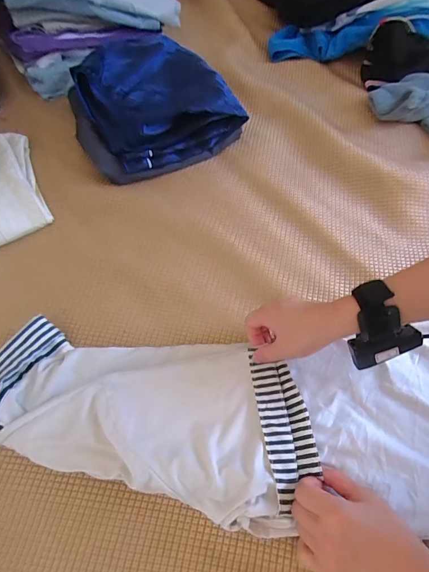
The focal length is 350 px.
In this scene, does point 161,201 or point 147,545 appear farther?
point 161,201

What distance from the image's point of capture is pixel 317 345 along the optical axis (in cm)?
33.4

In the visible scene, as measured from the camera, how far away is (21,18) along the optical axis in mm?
676

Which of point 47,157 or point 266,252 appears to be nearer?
point 266,252

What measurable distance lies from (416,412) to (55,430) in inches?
15.44

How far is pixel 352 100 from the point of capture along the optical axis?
65.8cm

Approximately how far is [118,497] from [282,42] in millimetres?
875

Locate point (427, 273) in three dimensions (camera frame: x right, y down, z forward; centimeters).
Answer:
(18.4, -1.0, 28.7)

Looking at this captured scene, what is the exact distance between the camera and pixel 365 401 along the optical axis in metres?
0.38

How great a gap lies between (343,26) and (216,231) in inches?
21.24

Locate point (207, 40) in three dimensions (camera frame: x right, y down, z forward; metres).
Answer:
(-0.009, -0.499, 0.783)

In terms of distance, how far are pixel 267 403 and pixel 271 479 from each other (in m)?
0.08

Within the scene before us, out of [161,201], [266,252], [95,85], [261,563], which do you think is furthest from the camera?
[95,85]

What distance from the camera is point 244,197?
0.57 metres

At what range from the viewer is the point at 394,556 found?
260mm

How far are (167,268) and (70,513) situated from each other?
0.31 m

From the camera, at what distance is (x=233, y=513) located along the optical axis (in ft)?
0.98

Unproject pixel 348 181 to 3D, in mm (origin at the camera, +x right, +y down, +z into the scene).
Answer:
(218, -164, 562)

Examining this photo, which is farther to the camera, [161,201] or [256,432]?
[161,201]

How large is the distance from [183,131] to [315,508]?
0.55 meters

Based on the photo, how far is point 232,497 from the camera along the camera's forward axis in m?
0.31

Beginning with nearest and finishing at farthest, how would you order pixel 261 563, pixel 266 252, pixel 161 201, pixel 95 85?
pixel 261 563 < pixel 266 252 < pixel 161 201 < pixel 95 85

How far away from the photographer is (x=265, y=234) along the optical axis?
20.57 inches
